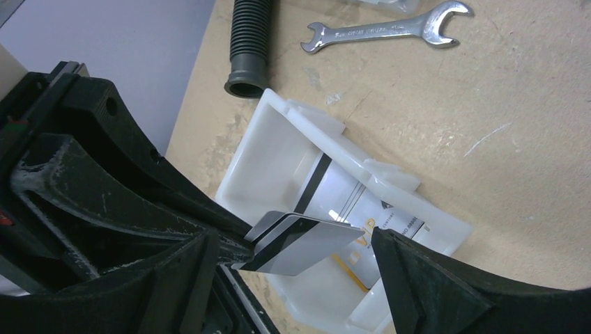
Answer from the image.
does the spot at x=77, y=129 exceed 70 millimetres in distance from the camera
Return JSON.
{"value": true}
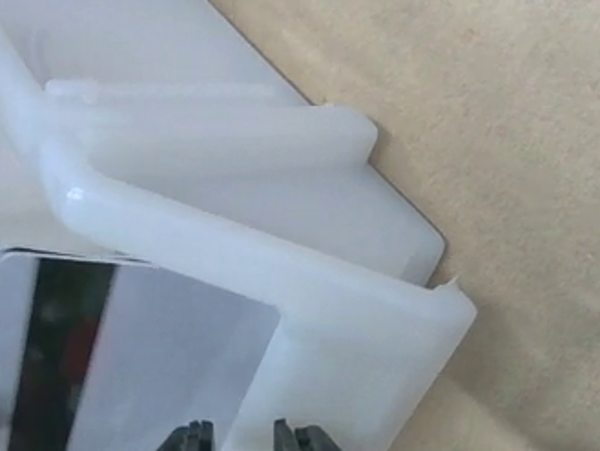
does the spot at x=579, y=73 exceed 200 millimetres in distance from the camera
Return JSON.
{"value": false}
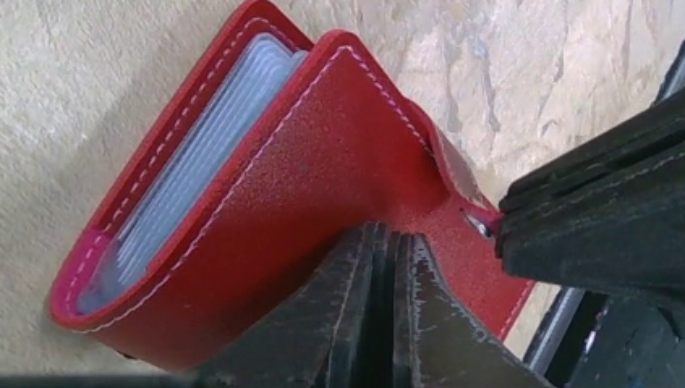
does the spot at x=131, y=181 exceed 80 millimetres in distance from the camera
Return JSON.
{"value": true}
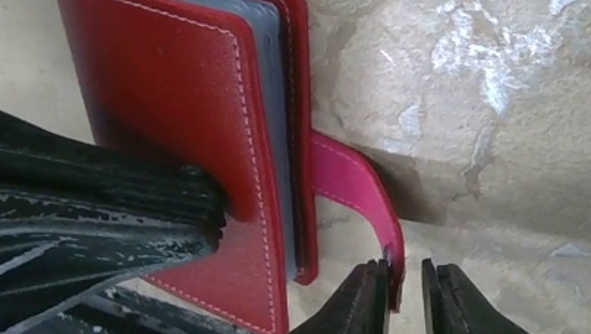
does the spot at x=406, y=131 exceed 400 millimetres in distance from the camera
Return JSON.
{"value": false}
